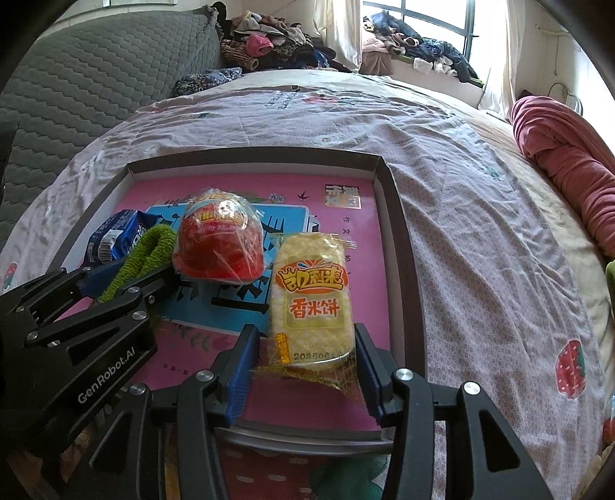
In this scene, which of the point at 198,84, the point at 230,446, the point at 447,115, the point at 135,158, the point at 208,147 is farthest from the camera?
the point at 198,84

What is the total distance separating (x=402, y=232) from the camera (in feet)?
0.478

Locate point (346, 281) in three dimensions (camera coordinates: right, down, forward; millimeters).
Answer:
(20, 6, 117)

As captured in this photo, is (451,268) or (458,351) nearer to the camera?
(458,351)

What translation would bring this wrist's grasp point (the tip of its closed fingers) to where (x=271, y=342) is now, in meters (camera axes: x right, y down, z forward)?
(-0.016, -0.004, -0.029)

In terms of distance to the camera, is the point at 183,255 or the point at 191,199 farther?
the point at 191,199

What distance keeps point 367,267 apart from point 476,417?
0.119 meters

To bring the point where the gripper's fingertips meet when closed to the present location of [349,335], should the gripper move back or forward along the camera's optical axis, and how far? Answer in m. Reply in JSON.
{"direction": "back", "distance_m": 0.030}

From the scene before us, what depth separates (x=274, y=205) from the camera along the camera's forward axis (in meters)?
0.197

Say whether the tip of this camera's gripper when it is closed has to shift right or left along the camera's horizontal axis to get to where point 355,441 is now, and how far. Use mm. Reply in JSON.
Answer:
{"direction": "right", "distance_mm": 24}

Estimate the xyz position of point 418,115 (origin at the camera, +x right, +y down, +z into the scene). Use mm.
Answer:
(249, -337, 393)

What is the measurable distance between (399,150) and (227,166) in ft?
0.675

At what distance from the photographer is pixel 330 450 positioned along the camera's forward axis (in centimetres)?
7.2

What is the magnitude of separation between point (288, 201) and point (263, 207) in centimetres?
2.2

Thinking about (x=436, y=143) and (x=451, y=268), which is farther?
(x=436, y=143)

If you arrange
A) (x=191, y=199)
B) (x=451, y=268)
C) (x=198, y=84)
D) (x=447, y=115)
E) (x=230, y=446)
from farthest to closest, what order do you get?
(x=198, y=84), (x=447, y=115), (x=191, y=199), (x=451, y=268), (x=230, y=446)

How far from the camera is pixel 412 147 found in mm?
255

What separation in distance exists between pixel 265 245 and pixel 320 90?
1.729ft

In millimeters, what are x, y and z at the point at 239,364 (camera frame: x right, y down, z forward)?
(-25, 36, 82)

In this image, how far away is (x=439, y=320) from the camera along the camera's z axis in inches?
5.34

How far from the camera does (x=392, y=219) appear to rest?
0.540 feet

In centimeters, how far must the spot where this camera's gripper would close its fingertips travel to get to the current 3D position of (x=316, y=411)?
4.4

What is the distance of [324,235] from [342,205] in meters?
0.074

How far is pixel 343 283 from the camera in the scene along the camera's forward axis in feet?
0.375

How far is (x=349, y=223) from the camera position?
7.16 inches

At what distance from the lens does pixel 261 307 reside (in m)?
0.141

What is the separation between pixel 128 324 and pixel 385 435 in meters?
0.134
